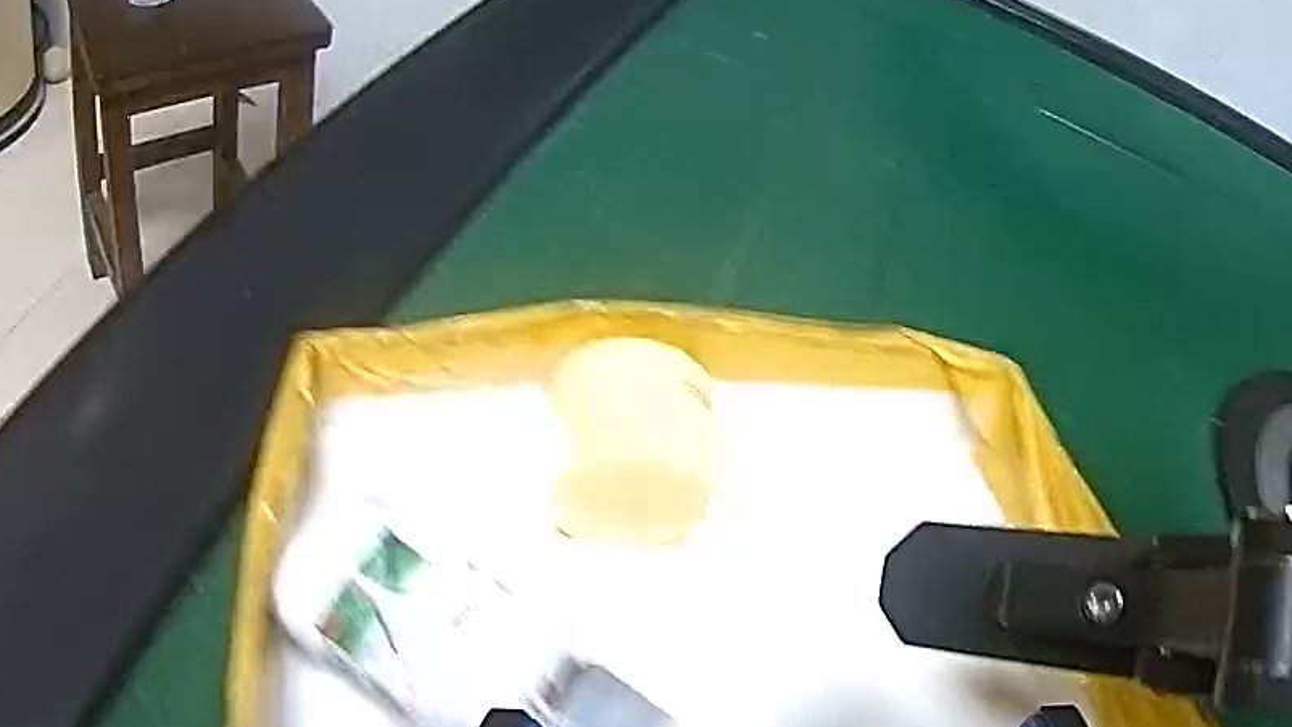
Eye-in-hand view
quick one: in the image, would the white bottle go down or up to get to the yellow jar? Answer: up
Up or down in the image: which way must the yellow-rimmed white tray at column 653, row 339 move to reach the white bottle? Answer: down
From the camera's view, to reach the white bottle, which way must the yellow-rimmed white tray at column 653, row 339 travel horizontally? Answer: left
With the gripper camera view in mind, would the yellow jar be narrower than 23 mm? Return a boolean. Answer: false
With the white bottle as reference, answer right or left: where is the yellow jar in the image? Answer: right
